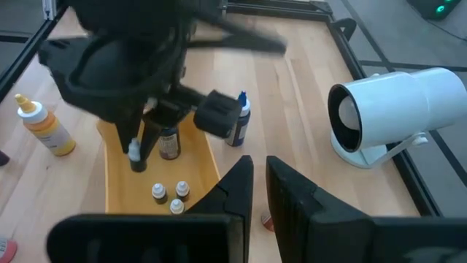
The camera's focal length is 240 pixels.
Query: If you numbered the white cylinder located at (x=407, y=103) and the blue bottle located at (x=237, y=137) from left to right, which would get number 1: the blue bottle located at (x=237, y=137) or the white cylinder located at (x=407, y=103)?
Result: the blue bottle
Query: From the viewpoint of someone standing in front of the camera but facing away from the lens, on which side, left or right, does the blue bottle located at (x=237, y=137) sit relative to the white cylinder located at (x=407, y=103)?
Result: left
